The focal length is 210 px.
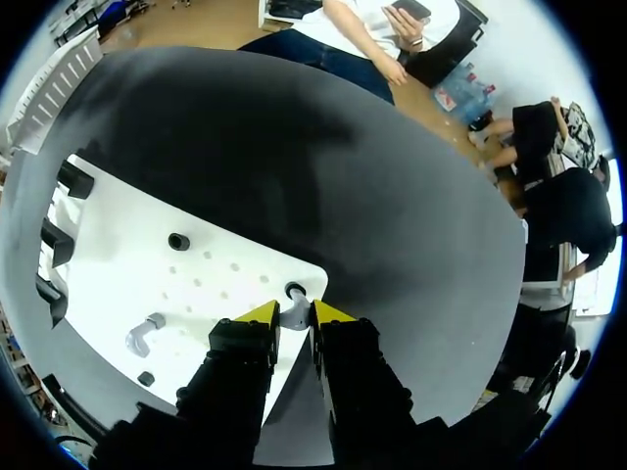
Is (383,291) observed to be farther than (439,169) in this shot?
No

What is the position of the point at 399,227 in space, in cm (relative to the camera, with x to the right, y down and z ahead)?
(7.9, -0.1, 15.7)

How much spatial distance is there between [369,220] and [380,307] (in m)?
0.069

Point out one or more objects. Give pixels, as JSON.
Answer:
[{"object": "earbud", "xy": [294, 305]}]

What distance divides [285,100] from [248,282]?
0.497 ft

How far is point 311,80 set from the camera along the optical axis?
166 mm

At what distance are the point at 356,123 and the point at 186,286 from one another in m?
0.187

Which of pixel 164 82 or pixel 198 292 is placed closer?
pixel 198 292

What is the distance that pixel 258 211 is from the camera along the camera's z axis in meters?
0.140

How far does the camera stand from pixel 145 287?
112 millimetres

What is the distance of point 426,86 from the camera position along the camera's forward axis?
1251mm

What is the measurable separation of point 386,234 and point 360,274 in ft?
0.127

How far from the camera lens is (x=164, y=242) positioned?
119 millimetres

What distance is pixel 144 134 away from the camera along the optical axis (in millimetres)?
132

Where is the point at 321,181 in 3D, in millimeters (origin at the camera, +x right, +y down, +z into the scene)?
(15, -35, 151)

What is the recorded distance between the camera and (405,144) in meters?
0.172

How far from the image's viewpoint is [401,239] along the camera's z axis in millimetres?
156
